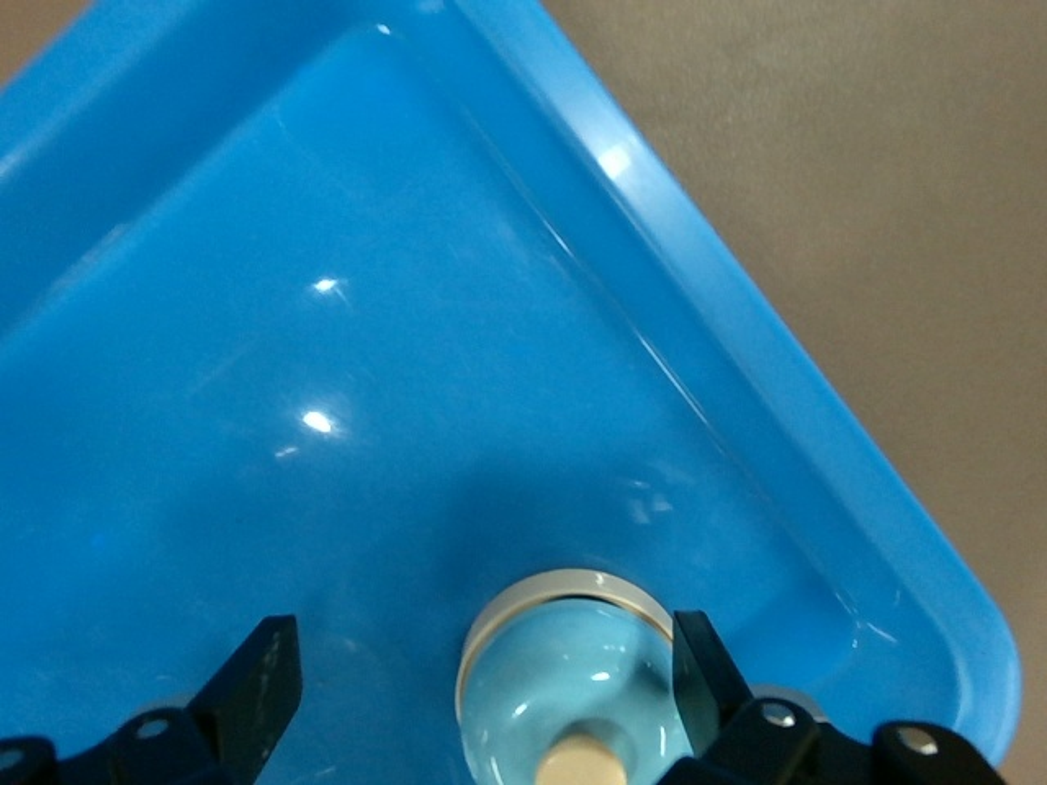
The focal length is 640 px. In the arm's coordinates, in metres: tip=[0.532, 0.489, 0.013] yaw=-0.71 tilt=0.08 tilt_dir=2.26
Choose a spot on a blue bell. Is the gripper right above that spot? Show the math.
Blue bell: at (565, 686)
Going straight down, the gripper lands at: (487, 618)
Error right in the picture ~ 0.021 m
Error up in the picture ~ -0.007 m
Picture right, in the arm's axes = (cos(yaw), sin(yaw)) = (cos(-0.71), sin(-0.71)) = (0.758, -0.652)
Picture up, in the arm's axes = (-sin(yaw), cos(yaw)) = (0.652, 0.758)
Move = error right * picture right + error up * picture up = 0.021 * (0.758, -0.652) + (-0.007) * (0.652, 0.758) = (0.011, -0.019) m
Target = tip + move = (0.532, 0.489) + (0.011, -0.019) = (0.543, 0.470) m
Length of the move = sqrt(0.011**2 + (-0.019)**2) = 0.022 m
Lined up (within 0.02 m)? 0.022 >= 0.02, so no
